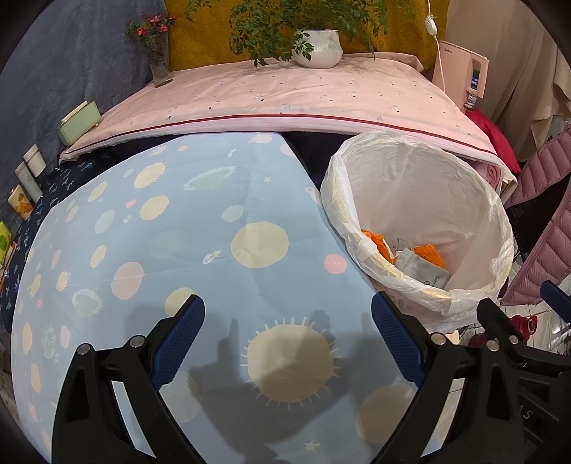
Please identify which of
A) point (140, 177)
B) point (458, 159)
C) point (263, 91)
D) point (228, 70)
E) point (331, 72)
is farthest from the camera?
point (228, 70)

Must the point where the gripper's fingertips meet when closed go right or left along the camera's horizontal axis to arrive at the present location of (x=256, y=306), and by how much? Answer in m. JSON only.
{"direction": "left", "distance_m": 0.023}

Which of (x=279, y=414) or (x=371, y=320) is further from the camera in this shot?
(x=371, y=320)

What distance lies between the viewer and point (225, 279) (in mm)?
182

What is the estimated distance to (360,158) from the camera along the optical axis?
27.6cm

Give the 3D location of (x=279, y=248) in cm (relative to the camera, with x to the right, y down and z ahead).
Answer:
(-0.6, 1.5, 19.5)

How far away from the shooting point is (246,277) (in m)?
0.181

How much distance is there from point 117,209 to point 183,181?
118 mm

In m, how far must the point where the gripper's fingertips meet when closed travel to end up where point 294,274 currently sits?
0.049

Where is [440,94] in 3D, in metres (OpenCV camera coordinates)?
(0.427, -0.379, 0.404)

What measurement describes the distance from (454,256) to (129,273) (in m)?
0.450

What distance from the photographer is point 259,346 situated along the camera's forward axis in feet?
0.477

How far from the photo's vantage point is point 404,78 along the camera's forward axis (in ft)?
1.636

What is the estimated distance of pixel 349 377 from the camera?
125 millimetres

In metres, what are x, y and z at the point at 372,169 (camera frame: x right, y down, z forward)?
(0.129, -0.094, 0.304)

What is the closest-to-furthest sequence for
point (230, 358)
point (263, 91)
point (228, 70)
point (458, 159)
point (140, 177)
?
1. point (230, 358)
2. point (458, 159)
3. point (140, 177)
4. point (263, 91)
5. point (228, 70)

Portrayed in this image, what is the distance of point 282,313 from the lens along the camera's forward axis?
16.0 cm

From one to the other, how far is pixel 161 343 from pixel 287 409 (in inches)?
4.13

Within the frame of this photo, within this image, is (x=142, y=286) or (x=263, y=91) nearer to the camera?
(x=142, y=286)

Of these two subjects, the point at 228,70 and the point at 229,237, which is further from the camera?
the point at 228,70

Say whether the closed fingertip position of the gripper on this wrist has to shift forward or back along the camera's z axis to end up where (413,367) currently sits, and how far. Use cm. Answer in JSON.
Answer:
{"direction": "back", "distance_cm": 6.9}

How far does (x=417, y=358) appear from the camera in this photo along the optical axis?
0.199 feet

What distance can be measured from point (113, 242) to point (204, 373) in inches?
8.15

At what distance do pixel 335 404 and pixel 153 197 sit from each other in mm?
312

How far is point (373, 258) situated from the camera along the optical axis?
164 mm

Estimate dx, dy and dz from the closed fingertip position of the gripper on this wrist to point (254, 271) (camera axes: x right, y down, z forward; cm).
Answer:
(-2.7, -0.1, 5.3)

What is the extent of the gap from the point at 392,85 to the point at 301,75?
0.242 metres
